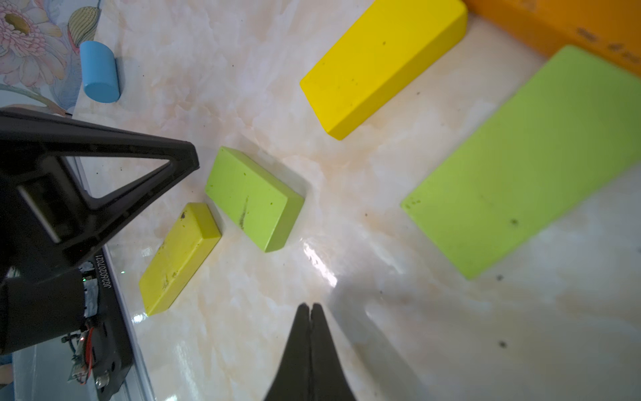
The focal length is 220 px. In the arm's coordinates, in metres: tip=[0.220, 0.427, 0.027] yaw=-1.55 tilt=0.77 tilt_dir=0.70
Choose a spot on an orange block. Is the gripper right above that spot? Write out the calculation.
Orange block: pixel (553, 22)
Where the gripper would land: (331, 310)
Error right in the image ≈ 0.078 m
Error up in the image ≈ 0.092 m
Image right, in the arm's axes = (cos(yaw), sin(yaw)) = (cos(-1.55), sin(-1.55)) = (0.021, -1.000)
Image up, in the arm's axes = (-sin(yaw), cos(yaw)) = (1.000, 0.021)
Move = error right × image right + error up × image up = 0.078 × (0.021, -1.000) + 0.092 × (1.000, 0.021) = (0.094, -0.076) m
New position = tip + move = (0.220, 0.427) + (0.094, -0.076) = (0.314, 0.351) m
Distance to move = √(0.094² + (-0.076)²) = 0.121 m
Lined up (within 0.02 m)? 0.121 ≥ 0.02, so no
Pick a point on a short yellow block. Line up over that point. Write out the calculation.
Short yellow block: pixel (404, 32)
Where the gripper would land: (331, 310)
Error right in the image ≈ 0.039 m
Error up in the image ≈ 0.105 m
Image right, in the arm's axes = (cos(yaw), sin(yaw)) = (cos(-1.55), sin(-1.55)) = (0.021, -1.000)
Image up, in the arm's axes = (-sin(yaw), cos(yaw)) = (1.000, 0.021)
Move = error right × image right + error up × image up = 0.039 × (0.021, -1.000) + 0.105 × (1.000, 0.021) = (0.106, -0.037) m
New position = tip + move = (0.220, 0.427) + (0.106, -0.037) = (0.326, 0.390) m
Distance to move = √(0.106² + (-0.037)²) = 0.112 m
Already lined up (within 0.02 m)? 0.112 ≥ 0.02, so no
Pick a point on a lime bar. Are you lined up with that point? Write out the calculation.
Lime bar: pixel (559, 139)
Where the gripper would land: (331, 310)
Error right in the image ≈ 0.077 m
Error up in the image ≈ 0.061 m
Image right, in the arm's axes = (cos(yaw), sin(yaw)) = (cos(-1.55), sin(-1.55)) = (0.021, -1.000)
Image up, in the arm's axes = (-sin(yaw), cos(yaw)) = (1.000, 0.021)
Move = error right × image right + error up × image up = 0.077 × (0.021, -1.000) + 0.061 × (1.000, 0.021) = (0.063, -0.076) m
New position = tip + move = (0.220, 0.427) + (0.063, -0.076) = (0.283, 0.351) m
Distance to move = √(0.063² + (-0.076)²) = 0.099 m
Lined up (within 0.02 m)? 0.099 ≥ 0.02, so no
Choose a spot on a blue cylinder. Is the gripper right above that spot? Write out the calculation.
Blue cylinder: pixel (101, 89)
Where the gripper would land: (331, 310)
Error right in the image ≈ -0.267 m
Error up in the image ≈ 0.170 m
Image right, in the arm's axes = (cos(yaw), sin(yaw)) = (cos(-1.55), sin(-1.55)) = (0.021, -1.000)
Image up, in the arm's axes = (-sin(yaw), cos(yaw)) = (1.000, 0.021)
Move = error right × image right + error up × image up = -0.267 × (0.021, -1.000) + 0.170 × (1.000, 0.021) = (0.164, 0.271) m
New position = tip + move = (0.220, 0.427) + (0.164, 0.271) = (0.384, 0.698) m
Distance to move = √(0.164² + 0.271²) = 0.317 m
Lined up (within 0.02 m)? 0.317 ≥ 0.02, so no
